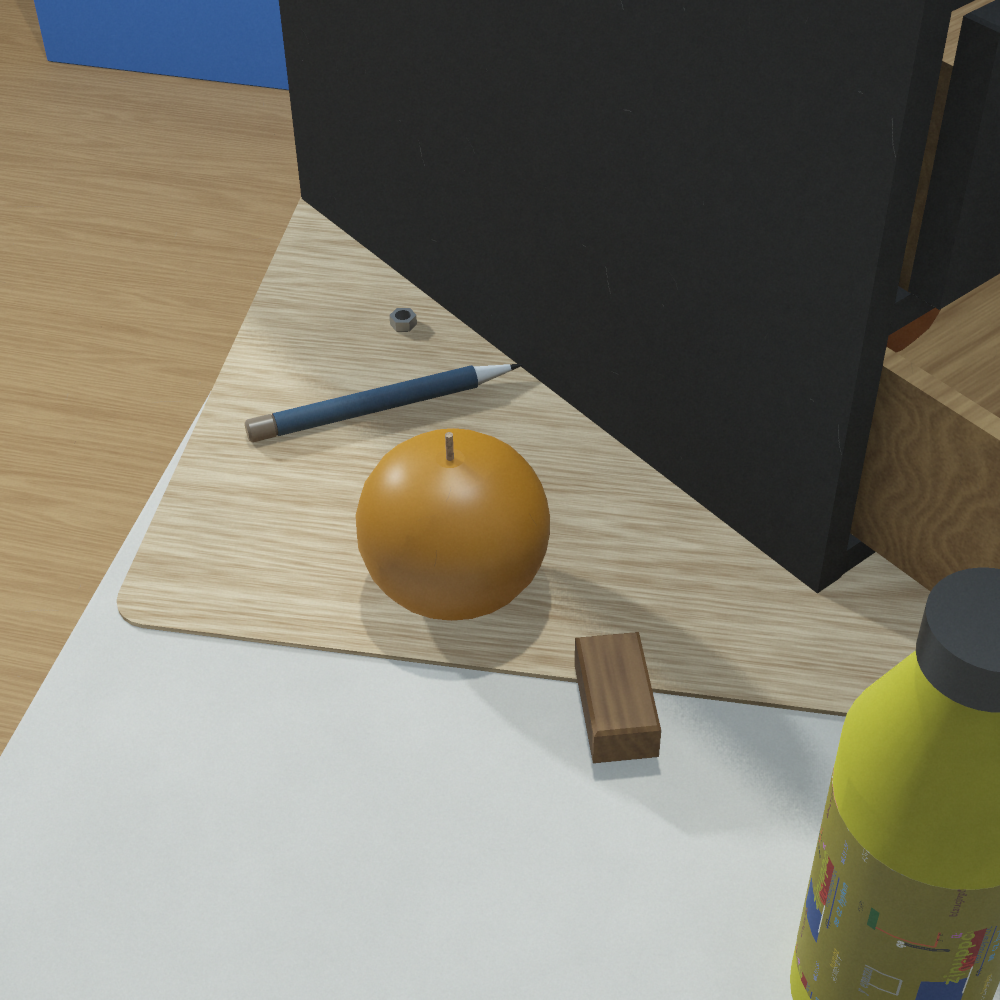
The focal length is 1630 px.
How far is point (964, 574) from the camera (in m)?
0.356
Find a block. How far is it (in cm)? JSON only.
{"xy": [617, 698], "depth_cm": 50.7}
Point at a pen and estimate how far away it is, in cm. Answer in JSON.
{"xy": [371, 401], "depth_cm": 62.3}
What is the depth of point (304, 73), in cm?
68.0
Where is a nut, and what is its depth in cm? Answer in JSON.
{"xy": [403, 319], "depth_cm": 67.1}
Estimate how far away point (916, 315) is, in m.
0.496
